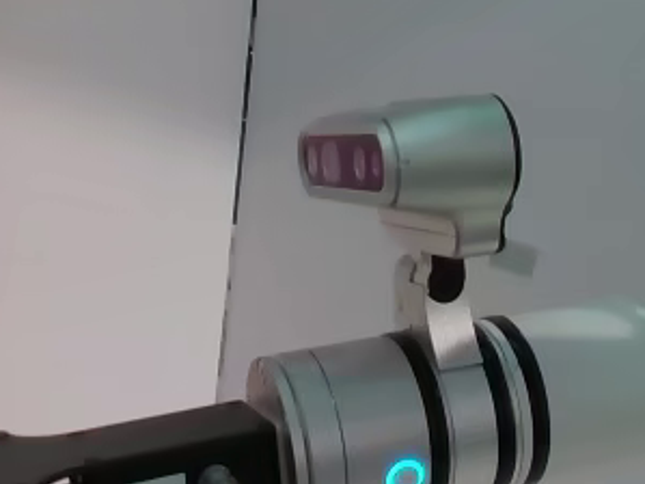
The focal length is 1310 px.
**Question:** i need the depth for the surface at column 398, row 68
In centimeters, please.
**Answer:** 87.4

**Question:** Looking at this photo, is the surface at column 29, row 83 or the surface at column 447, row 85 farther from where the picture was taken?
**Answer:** surface at column 447, row 85

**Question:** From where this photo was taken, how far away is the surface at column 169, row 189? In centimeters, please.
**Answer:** 82.8

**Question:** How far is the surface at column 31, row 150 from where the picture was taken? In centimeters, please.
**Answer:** 69.7

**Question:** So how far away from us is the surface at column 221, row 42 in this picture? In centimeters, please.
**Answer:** 87.8

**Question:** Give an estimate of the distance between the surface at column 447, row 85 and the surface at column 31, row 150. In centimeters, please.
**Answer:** 28.9

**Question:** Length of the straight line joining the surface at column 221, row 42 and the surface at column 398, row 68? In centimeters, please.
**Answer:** 11.8

